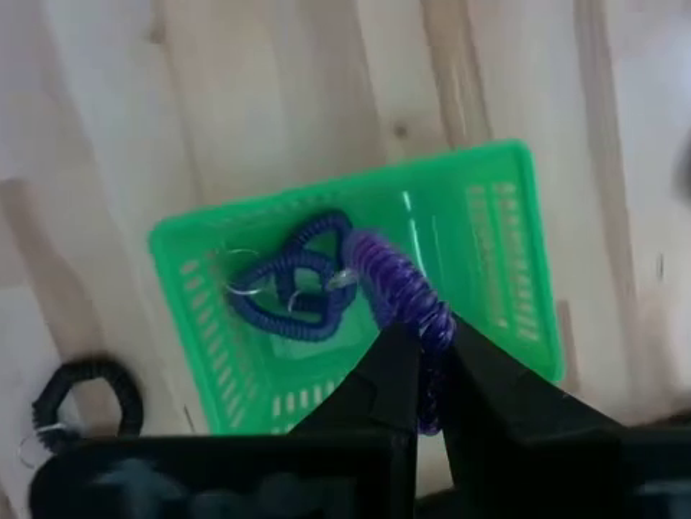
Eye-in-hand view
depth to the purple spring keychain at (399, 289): 4 in.
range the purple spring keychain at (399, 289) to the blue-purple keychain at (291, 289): 5 in.
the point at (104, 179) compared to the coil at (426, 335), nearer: The coil at (426, 335).
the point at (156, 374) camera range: 10 in.
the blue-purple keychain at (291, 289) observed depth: 9 in.
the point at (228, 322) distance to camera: 9 in.
